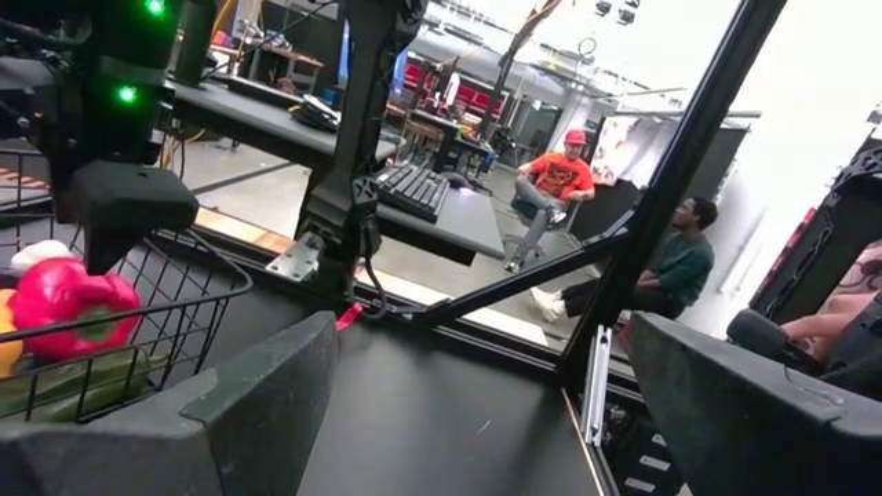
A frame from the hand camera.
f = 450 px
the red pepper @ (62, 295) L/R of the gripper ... left
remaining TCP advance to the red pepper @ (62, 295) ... 203mm
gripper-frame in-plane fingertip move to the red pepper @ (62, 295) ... 298mm to the left / 88mm down
